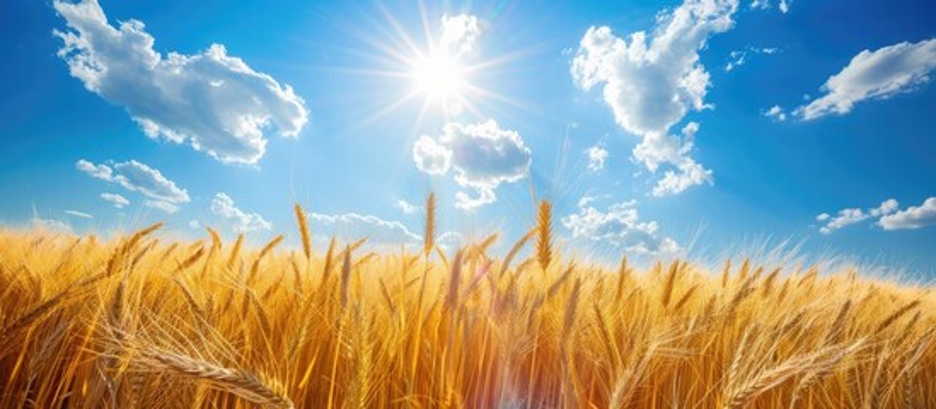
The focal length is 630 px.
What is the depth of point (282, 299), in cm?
56.0
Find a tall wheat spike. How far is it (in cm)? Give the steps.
Pixel: (544, 234)
Endpoints: (544, 200), (544, 271)
Size in pixels = 271 - 200 = 71 px
Actual size ≈ 8.5 cm
Depth = focal length * actual size / size in pixels = 630 * 8.5 / 71 = 75.4 cm
